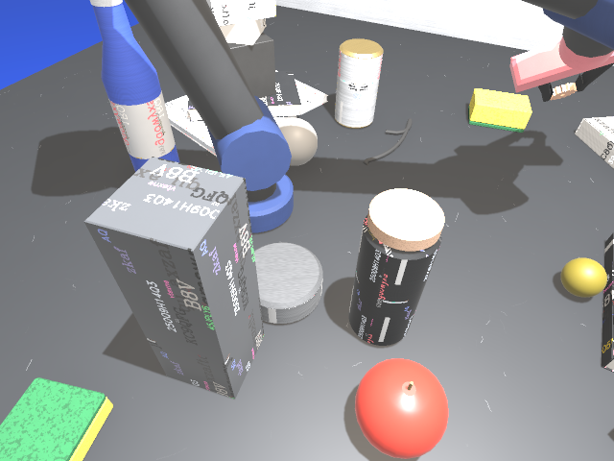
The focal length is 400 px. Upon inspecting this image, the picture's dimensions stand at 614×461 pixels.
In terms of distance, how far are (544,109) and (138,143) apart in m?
0.69

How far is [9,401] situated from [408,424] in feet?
1.09

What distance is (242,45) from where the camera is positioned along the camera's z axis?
0.59 m

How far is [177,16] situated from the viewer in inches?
12.62

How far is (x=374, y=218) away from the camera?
29.3 cm

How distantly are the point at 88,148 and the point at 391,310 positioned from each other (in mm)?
513

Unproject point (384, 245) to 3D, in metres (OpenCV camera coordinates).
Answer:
(0.058, 0.011, 0.296)

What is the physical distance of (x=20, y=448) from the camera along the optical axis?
30.5cm

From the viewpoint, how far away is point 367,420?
0.29 m

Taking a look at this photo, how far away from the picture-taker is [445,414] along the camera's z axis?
0.29 metres

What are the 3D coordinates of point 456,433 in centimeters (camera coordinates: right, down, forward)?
(12.6, 17.1, 33.3)

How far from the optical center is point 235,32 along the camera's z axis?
57.9cm

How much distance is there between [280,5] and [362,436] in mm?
1080

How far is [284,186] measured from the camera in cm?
50.1

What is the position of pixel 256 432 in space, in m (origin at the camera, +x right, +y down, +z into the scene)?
(-0.041, 0.167, 0.335)

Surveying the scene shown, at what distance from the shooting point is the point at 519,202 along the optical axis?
1.775 ft

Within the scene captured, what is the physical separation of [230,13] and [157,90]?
16.6 centimetres
